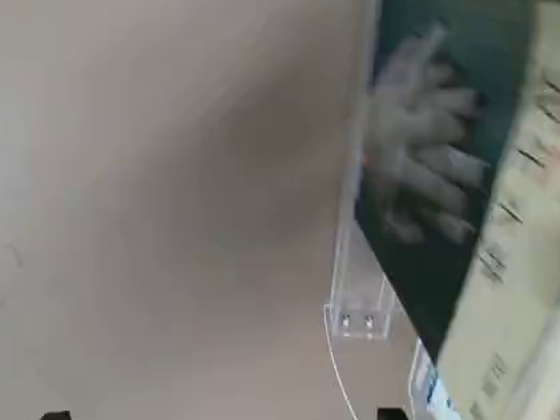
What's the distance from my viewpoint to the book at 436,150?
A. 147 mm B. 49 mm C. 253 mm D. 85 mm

C. 253 mm

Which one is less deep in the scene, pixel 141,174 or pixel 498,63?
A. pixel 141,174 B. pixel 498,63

B. pixel 498,63

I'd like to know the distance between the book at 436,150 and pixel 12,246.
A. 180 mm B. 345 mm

B. 345 mm

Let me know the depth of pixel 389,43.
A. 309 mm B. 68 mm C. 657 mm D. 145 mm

A. 309 mm

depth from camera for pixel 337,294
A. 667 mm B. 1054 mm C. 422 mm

C. 422 mm

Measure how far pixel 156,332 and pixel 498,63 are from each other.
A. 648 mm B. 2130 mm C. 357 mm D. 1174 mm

C. 357 mm

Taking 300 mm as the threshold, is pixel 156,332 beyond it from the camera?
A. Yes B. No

A. Yes

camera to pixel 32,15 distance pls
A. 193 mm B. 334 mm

B. 334 mm

